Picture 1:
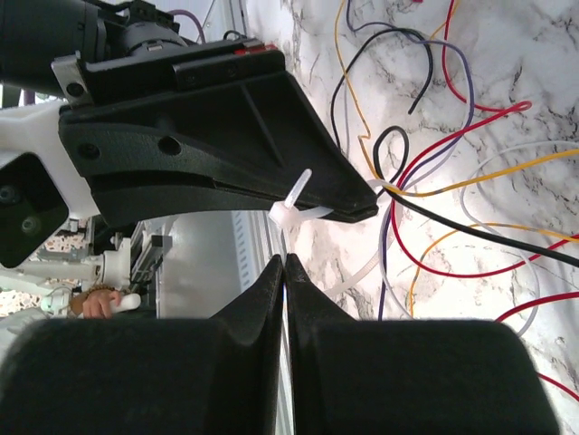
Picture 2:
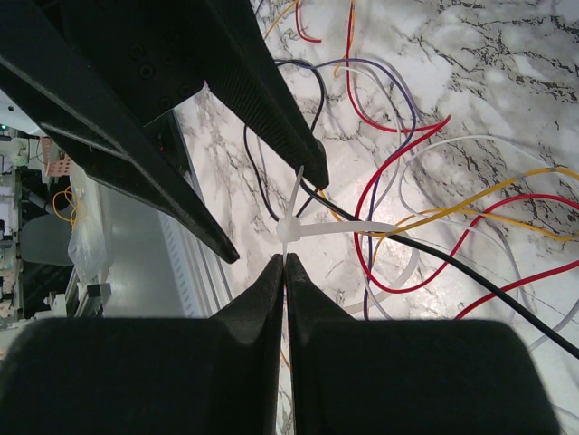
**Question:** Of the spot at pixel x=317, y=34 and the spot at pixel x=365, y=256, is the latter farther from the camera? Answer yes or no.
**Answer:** No.

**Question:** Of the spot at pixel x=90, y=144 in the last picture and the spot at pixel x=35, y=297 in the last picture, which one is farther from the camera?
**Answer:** spot at pixel x=35, y=297 in the last picture

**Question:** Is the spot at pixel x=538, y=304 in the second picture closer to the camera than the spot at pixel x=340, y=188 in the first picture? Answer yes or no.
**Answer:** No.

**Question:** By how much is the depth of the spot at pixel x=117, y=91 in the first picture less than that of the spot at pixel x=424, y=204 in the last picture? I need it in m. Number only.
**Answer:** 0.072

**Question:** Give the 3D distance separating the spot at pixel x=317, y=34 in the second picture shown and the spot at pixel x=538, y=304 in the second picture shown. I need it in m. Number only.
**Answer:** 0.243

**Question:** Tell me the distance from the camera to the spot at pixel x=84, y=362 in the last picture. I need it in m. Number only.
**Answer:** 0.031

